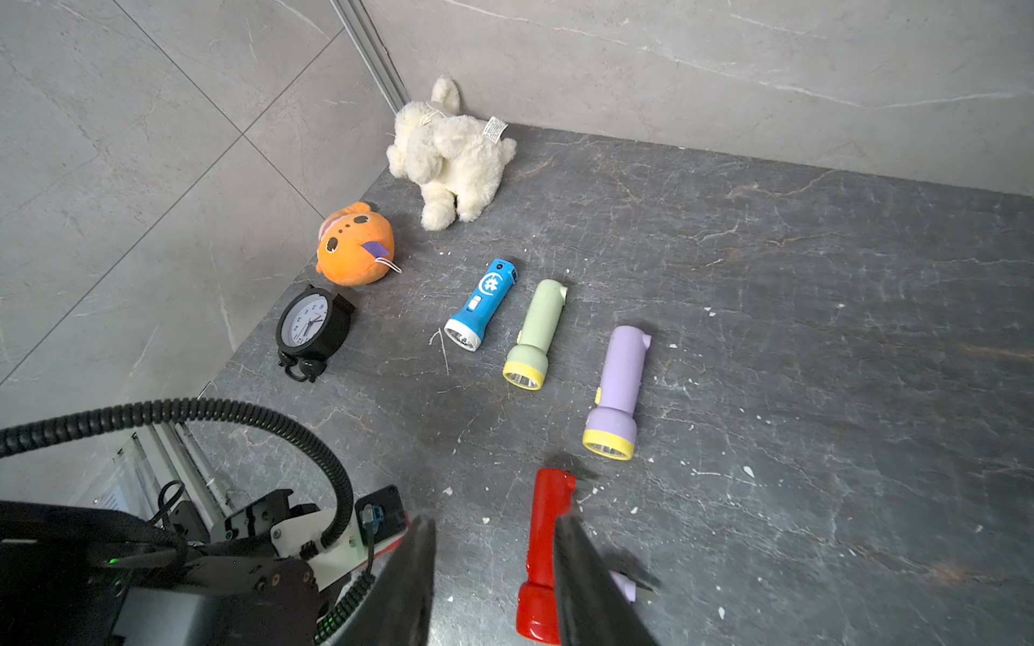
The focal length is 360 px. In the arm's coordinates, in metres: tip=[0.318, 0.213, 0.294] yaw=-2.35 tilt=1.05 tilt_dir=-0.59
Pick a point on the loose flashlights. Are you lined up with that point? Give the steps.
Loose flashlights: pixel (529, 335)
Going straight down, the gripper lands at: (597, 555)
Offset right in the picture ≈ -0.045 m
Offset up in the picture ≈ 0.195 m
Picture right, in the arm's axes = (cos(yaw), sin(yaw)) = (cos(-2.35), sin(-2.35)) = (-0.703, -0.711)
Picture up, in the arm's axes = (-sin(yaw), cos(yaw)) = (0.711, -0.703)
Move = offset right · picture right + offset up · picture up = -0.045 · (-0.703, -0.711) + 0.195 · (0.711, -0.703) = (0.170, -0.105) m
New position = tip + move = (0.318, 0.213) + (0.170, -0.105) = (0.488, 0.108) m
Distance to move = √(0.170² + (-0.105)²) = 0.200 m
Lined up (within 0.02 m)? 0.200 ≥ 0.02, so no
